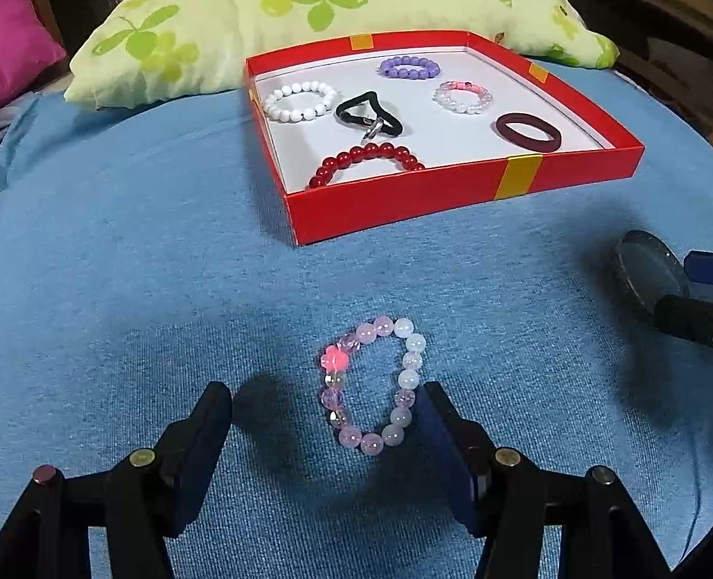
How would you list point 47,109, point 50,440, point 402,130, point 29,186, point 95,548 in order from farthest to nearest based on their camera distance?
point 47,109
point 29,186
point 402,130
point 50,440
point 95,548

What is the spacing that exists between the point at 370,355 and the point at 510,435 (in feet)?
0.21

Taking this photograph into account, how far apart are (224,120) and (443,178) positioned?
0.21 metres

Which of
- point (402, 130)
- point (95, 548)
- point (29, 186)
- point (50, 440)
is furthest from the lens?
point (29, 186)

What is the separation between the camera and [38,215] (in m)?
0.22

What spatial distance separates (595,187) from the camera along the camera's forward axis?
0.20 metres

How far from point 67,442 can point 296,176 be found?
19.2 cm

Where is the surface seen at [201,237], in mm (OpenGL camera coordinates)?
(-84, 29, -180)

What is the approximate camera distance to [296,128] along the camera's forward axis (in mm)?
239

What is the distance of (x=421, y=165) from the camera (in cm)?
18.9

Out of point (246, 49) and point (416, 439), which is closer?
point (416, 439)

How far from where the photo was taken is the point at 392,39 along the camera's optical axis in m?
0.32

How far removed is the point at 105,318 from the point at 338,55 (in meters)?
0.34

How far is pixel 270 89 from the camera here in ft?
0.95

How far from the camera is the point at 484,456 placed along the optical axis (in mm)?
76

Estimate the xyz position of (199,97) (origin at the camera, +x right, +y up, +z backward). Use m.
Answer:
(-0.168, 0.216, -0.322)

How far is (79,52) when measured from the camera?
0.847 feet

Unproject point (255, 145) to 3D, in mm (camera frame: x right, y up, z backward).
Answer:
(-72, 107, -237)

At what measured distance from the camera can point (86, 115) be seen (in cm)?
31.8

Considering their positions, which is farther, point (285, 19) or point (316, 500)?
point (285, 19)

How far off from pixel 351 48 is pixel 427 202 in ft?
0.88

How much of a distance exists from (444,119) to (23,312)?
326 mm

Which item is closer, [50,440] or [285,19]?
[50,440]
